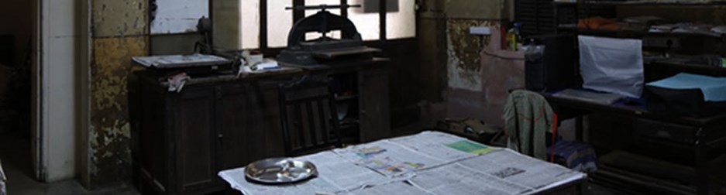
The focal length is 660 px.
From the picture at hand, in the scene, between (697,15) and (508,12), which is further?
(508,12)

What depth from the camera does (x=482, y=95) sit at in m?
6.73

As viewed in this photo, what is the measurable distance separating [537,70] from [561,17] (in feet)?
2.01

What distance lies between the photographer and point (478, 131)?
627cm

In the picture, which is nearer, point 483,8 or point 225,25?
point 225,25

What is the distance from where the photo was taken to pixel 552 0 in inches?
232

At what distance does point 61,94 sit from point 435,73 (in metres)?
3.79

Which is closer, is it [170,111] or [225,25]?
[170,111]

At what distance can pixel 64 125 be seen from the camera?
16.7 feet

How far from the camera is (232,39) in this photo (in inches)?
218

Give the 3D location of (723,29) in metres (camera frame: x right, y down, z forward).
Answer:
(2.41, -0.46, 4.42)

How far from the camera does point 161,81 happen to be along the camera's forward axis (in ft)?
14.4

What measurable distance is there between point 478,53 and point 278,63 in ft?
7.67

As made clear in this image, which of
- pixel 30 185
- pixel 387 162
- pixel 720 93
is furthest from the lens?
pixel 30 185

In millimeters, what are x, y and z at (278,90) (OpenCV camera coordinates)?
(-565, -44, 4418)

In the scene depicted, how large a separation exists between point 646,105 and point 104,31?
3.86 meters

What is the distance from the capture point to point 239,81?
4.71 meters

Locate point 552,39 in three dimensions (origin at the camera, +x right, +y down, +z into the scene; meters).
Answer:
(1.48, -0.45, 5.13)

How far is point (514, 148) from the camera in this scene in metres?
5.07

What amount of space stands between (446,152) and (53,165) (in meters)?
3.30

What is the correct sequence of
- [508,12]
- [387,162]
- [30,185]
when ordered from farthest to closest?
[508,12], [30,185], [387,162]

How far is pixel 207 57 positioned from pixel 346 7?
1.60m

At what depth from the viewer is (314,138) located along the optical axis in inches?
162
